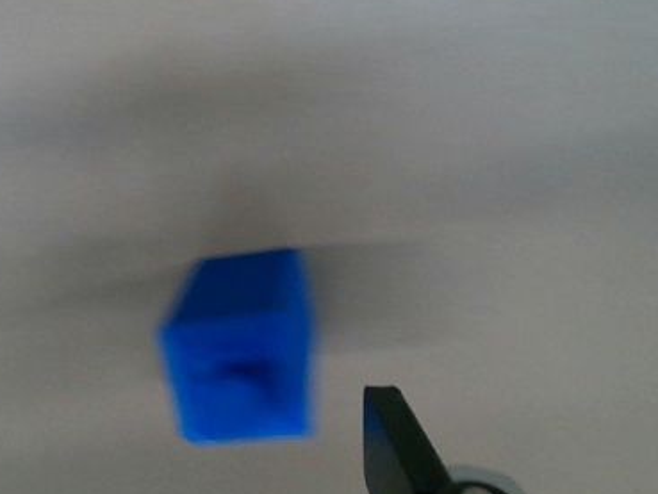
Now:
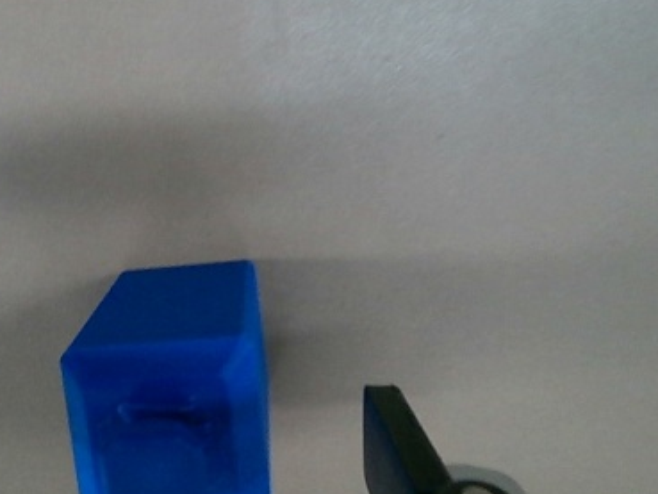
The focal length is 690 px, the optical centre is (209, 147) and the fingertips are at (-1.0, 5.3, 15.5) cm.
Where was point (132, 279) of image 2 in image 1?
[207, 269]
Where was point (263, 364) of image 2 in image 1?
[306, 328]
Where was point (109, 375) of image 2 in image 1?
[194, 342]
